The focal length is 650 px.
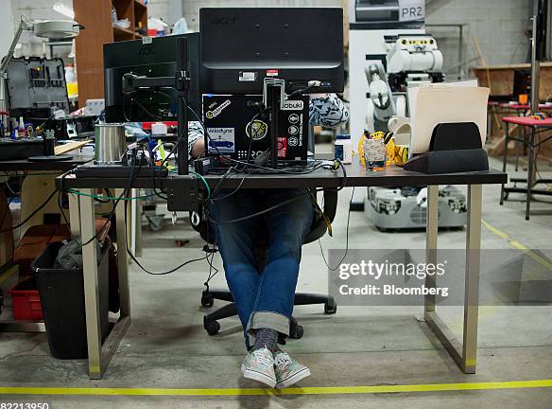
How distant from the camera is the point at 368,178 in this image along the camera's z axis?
2080 mm

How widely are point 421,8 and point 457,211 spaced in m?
1.56

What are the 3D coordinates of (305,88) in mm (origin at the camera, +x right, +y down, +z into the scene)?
(96, -373, 2102)

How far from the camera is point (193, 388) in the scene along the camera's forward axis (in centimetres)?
215

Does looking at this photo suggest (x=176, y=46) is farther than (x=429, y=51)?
No

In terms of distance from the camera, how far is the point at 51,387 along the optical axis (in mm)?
2163

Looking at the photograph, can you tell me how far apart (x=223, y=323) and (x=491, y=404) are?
115 cm

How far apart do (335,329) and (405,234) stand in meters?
1.76

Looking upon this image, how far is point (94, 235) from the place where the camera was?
6.97 feet

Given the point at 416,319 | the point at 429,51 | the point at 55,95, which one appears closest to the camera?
the point at 416,319

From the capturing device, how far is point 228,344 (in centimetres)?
252

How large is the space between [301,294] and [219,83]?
1.03 meters

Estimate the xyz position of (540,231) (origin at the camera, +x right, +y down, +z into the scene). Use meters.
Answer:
(1.72, 0.18, 4.25)

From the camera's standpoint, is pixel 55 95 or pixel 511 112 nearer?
pixel 55 95

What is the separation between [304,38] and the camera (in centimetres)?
212

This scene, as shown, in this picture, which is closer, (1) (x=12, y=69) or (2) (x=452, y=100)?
(2) (x=452, y=100)

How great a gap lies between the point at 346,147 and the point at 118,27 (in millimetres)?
3363

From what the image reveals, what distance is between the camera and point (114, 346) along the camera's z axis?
246 centimetres

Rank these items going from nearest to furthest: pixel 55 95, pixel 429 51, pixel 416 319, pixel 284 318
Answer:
pixel 284 318
pixel 416 319
pixel 55 95
pixel 429 51

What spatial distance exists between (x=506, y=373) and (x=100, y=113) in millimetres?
2899

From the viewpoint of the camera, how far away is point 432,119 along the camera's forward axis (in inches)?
85.6

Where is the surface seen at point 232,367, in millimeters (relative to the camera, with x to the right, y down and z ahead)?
(-152, 576, 2303)

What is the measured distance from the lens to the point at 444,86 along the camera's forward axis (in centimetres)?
219
